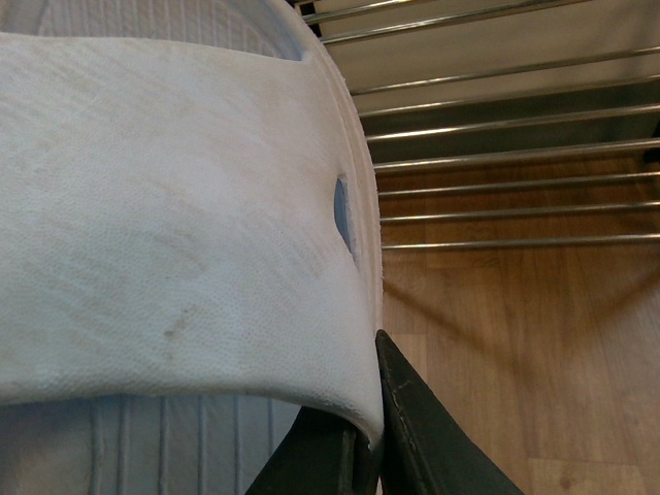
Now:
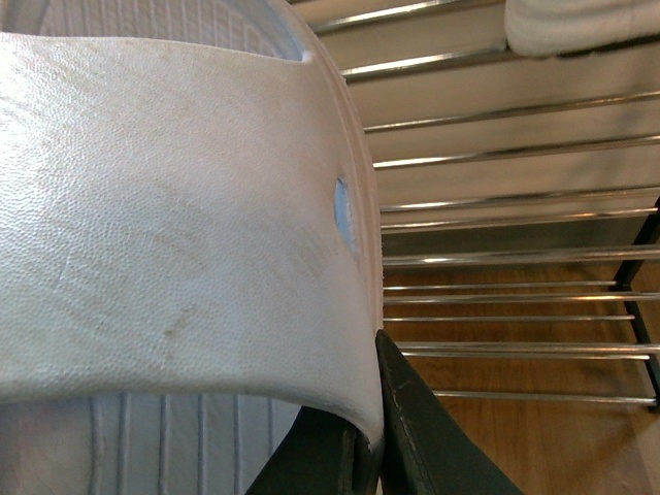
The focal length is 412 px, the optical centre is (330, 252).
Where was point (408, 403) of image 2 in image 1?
on the gripper
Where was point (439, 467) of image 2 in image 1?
on the gripper
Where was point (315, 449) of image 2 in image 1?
on the gripper
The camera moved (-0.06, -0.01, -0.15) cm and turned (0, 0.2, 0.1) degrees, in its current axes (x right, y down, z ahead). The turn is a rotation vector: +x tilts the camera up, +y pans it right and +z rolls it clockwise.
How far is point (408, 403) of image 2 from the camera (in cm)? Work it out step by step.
Same point in image 1: it moves with the camera, so can't triangulate
Depth by eye ≈ 7.0 cm
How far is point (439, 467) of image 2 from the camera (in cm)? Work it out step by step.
Same point in image 1: it moves with the camera, so can't triangulate
Depth by eye ≈ 6.0 cm
